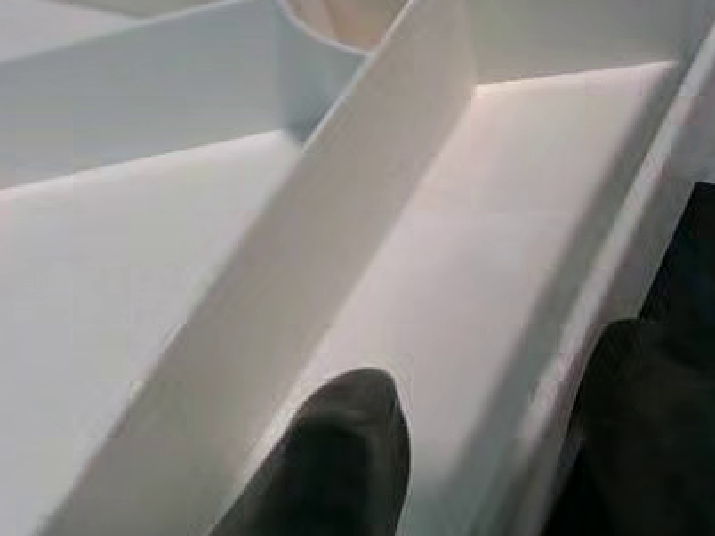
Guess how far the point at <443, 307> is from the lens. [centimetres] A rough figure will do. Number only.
13
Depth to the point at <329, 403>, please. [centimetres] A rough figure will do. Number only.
9
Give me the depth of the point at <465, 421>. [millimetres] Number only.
117
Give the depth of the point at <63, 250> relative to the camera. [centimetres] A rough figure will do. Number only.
19
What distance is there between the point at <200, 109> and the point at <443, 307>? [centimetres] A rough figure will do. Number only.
8
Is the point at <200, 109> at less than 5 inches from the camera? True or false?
False
